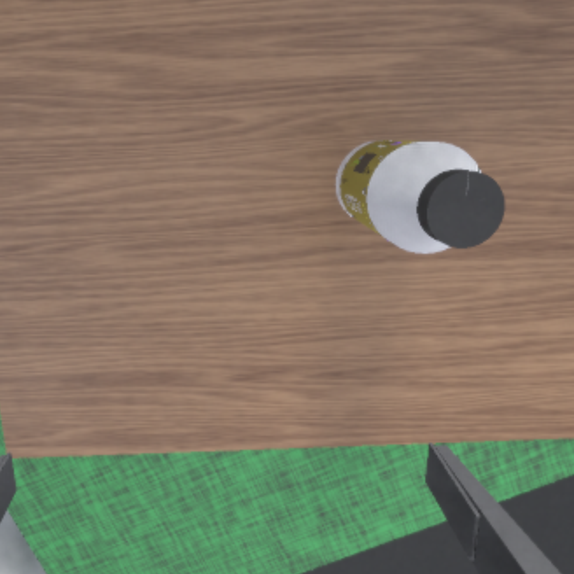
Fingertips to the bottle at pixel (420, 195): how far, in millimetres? approx 173 millimetres
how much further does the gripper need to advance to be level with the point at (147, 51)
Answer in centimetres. Around 28.6 centimetres forward.
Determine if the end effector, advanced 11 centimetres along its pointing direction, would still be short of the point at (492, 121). yes
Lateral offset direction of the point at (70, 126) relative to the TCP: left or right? Left for the point at (70, 126).
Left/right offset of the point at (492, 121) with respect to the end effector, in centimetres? About 16.6 centimetres to the right.
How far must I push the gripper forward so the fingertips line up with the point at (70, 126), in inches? 11.2 inches in the pointing direction.
